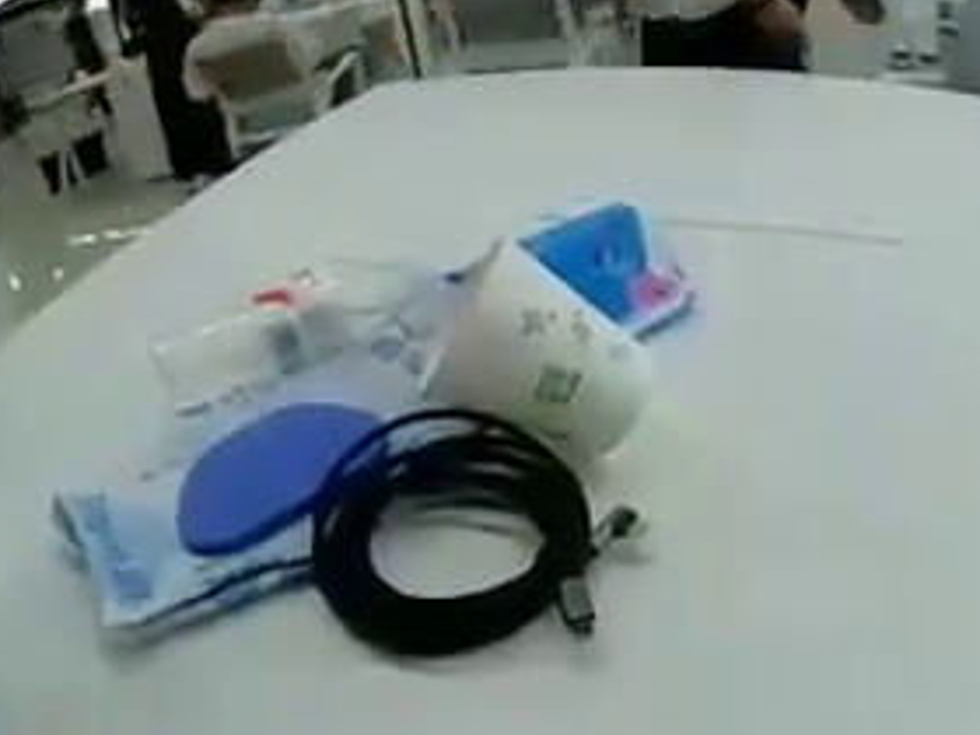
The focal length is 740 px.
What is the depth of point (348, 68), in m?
2.712
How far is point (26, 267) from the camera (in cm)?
329.9
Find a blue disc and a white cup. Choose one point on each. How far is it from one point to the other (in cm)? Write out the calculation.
Blue disc: pixel (257, 477), depth ≈ 33.8 cm
White cup: pixel (530, 355), depth ≈ 28.4 cm
Offset in the image plane ≈ 13.2 cm
Depth offset = 33.8 − 28.4 = 5.4 cm
Total distance = √(offset in the image plane² + depth offset²) = √(13.2² + 5.4²) = 14.3 cm
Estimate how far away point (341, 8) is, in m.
2.991
